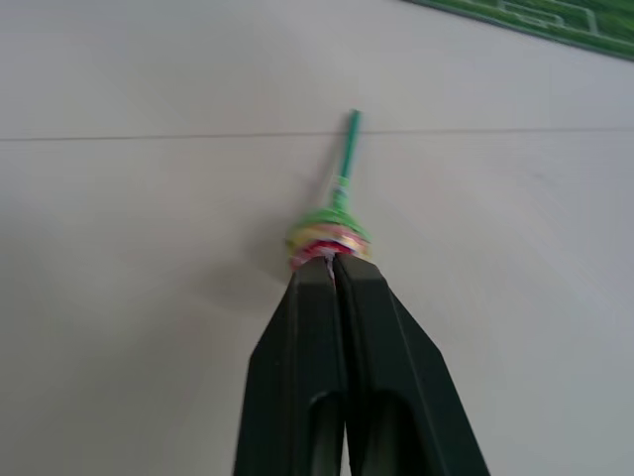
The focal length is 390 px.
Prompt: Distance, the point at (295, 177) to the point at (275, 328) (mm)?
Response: about 101 millimetres

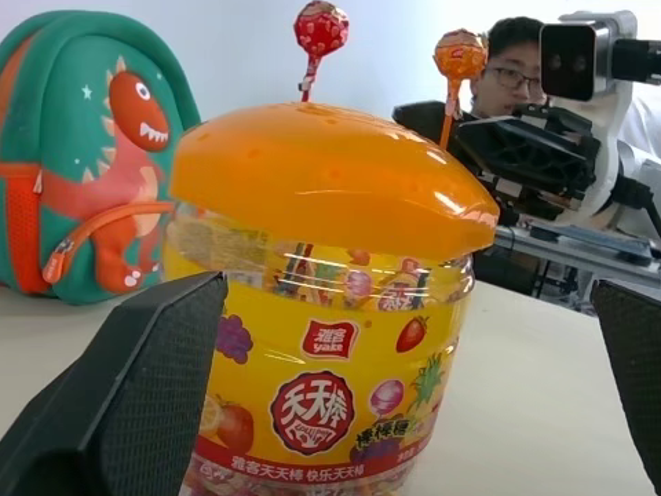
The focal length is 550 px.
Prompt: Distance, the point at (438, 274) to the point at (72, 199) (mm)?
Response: about 338 millimetres

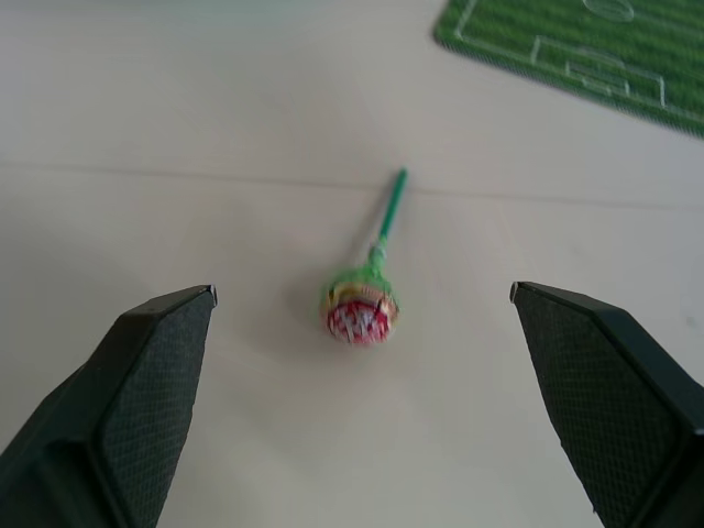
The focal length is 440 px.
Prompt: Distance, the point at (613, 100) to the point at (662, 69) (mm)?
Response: about 69 millimetres

